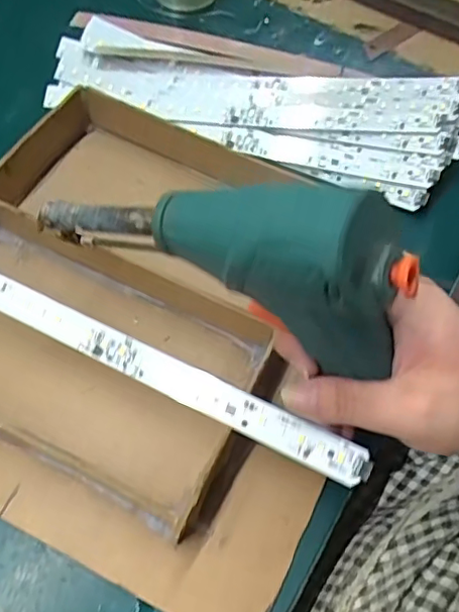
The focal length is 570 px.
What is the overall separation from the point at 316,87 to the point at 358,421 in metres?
0.282

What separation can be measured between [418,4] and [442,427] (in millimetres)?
415

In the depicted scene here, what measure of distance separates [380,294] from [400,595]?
0.174 m

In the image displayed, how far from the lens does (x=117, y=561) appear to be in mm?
272

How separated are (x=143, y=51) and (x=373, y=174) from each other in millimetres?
205

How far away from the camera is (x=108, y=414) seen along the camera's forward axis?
0.302 metres

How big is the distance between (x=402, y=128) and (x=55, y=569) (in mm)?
350

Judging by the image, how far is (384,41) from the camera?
1.601 feet

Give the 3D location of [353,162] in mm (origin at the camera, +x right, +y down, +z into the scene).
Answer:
(87, -101, 405)

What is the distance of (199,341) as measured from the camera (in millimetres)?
334

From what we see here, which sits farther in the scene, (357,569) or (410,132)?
(410,132)

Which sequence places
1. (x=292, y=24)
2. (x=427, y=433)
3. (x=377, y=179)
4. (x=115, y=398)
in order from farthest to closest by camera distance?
(x=292, y=24), (x=377, y=179), (x=115, y=398), (x=427, y=433)

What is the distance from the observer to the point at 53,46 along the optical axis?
45.6cm

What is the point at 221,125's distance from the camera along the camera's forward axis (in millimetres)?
421

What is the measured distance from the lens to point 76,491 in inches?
11.27

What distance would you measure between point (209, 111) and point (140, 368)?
222 millimetres

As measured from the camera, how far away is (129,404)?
302mm

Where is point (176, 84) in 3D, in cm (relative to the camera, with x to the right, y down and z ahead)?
(-4.1, -16.8, 43.6)

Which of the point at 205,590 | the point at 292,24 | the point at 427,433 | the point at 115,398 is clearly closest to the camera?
the point at 427,433

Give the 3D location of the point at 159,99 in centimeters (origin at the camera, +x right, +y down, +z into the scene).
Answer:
(-5.2, -15.4, 42.9)

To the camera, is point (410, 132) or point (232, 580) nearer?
point (232, 580)

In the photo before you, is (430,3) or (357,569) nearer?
(357,569)

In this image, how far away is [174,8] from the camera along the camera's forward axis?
1.659 ft
